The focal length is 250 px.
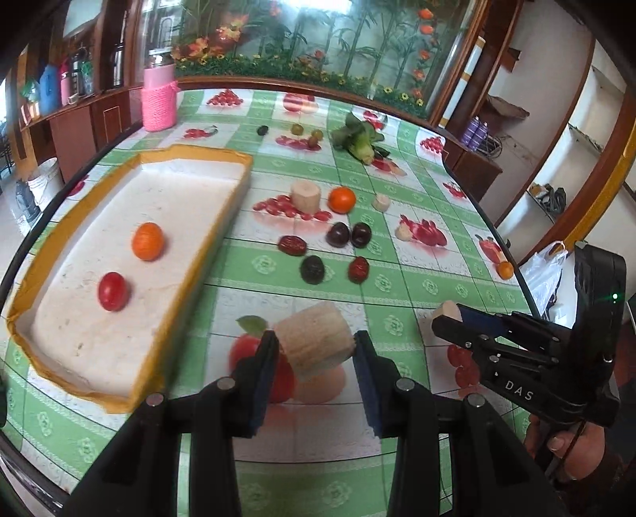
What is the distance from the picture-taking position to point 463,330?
0.156 meters

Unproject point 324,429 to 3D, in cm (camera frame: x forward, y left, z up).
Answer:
(15.3, -0.8, -11.4)

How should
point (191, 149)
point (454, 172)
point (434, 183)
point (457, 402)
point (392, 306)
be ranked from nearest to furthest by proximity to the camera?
point (457, 402)
point (392, 306)
point (191, 149)
point (434, 183)
point (454, 172)

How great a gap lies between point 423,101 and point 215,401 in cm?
161.6

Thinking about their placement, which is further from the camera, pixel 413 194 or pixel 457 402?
pixel 413 194

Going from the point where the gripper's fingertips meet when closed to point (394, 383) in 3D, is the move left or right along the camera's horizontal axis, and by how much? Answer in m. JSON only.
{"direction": "right", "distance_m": 0.029}

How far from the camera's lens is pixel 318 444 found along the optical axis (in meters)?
0.145

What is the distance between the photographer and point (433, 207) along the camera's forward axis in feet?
1.313

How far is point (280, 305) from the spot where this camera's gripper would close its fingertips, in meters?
0.082

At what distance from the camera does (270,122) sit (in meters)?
0.469

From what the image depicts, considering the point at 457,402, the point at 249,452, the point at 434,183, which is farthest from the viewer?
the point at 434,183

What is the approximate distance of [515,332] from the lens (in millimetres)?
153

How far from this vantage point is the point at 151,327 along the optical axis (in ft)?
0.527

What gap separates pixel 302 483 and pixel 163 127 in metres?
0.590

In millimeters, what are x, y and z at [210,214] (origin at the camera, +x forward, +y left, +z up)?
(251, 116, 66)

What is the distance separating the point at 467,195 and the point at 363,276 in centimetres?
47.1

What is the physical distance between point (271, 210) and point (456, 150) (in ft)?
4.724

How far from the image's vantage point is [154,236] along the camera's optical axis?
0.185 meters

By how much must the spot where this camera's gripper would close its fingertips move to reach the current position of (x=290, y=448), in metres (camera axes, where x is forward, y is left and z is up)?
(0.008, 0.016, -0.087)

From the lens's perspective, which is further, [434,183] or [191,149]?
[434,183]

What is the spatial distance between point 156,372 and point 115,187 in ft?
0.875

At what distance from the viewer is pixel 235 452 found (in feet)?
0.419

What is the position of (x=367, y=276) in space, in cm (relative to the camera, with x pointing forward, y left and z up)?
(24.0, -5.3, -0.3)

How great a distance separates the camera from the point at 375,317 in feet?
0.736

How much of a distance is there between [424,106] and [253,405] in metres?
1.618

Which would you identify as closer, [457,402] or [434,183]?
[457,402]

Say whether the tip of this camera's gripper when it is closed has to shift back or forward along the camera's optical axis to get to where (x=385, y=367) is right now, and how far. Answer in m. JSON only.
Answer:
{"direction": "back", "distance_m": 0.041}
